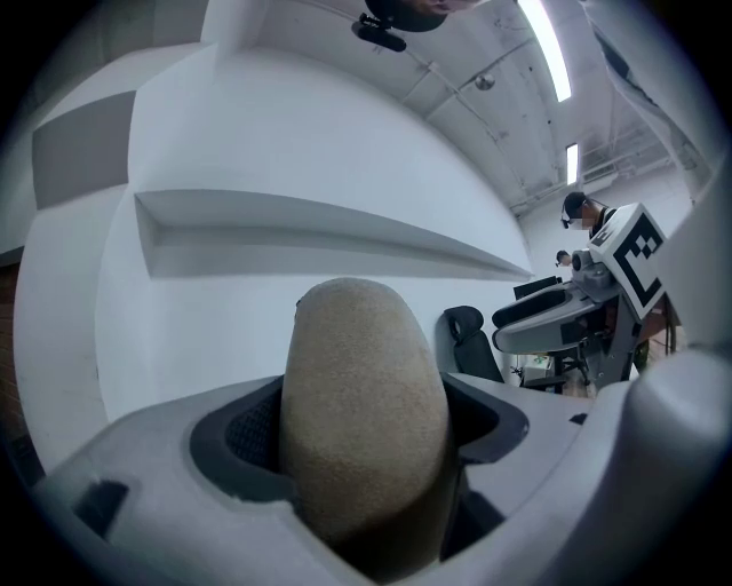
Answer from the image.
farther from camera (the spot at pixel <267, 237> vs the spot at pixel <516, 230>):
the spot at pixel <516, 230>
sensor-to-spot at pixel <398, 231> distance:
666 mm
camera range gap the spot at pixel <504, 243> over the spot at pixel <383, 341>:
1504 mm
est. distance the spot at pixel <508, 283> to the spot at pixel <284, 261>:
2435 mm
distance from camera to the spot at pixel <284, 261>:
497 mm
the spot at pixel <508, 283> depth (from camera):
1828 mm
